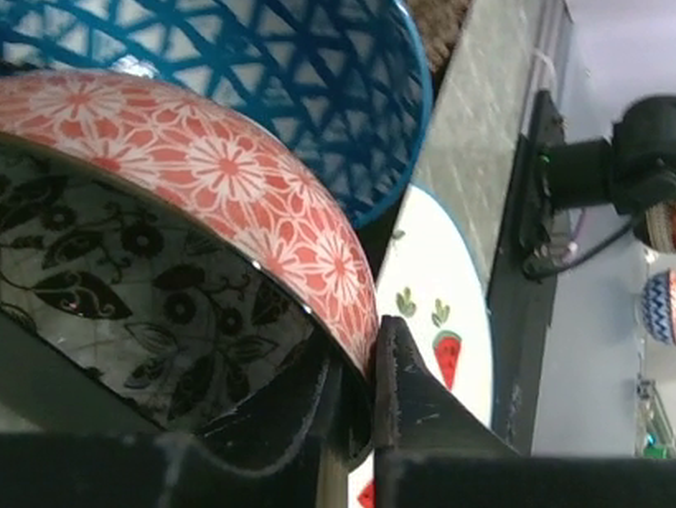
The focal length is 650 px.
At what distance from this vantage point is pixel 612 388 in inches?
30.61

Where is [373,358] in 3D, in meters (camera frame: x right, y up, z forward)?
(0.007, -0.020, 0.124)

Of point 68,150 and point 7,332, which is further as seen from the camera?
point 7,332

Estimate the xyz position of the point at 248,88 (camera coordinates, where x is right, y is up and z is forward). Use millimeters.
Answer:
(-30, 56, 222)

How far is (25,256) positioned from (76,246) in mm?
12

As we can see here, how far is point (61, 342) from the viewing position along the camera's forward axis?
171mm

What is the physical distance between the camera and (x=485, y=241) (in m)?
0.490

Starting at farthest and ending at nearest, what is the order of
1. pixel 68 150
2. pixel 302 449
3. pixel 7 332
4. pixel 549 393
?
pixel 549 393 > pixel 7 332 > pixel 68 150 > pixel 302 449

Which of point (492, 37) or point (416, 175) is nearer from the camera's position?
point (416, 175)

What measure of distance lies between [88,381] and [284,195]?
0.087 m

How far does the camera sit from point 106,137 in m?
0.104

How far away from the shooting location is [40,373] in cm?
16.9

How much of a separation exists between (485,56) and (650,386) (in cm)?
61.6

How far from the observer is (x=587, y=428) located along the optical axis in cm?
66.9

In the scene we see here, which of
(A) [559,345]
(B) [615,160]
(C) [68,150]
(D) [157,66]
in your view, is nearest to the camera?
(C) [68,150]

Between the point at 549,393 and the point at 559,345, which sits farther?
the point at 559,345

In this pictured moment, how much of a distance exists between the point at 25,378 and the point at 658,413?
0.949 metres

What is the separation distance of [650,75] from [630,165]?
364mm

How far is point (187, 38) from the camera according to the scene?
0.213 m

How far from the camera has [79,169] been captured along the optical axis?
10.1 centimetres

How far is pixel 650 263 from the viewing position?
3.504 ft

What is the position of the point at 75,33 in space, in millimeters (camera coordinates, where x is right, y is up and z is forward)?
(-76, 64, 194)

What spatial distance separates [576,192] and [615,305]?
0.334m
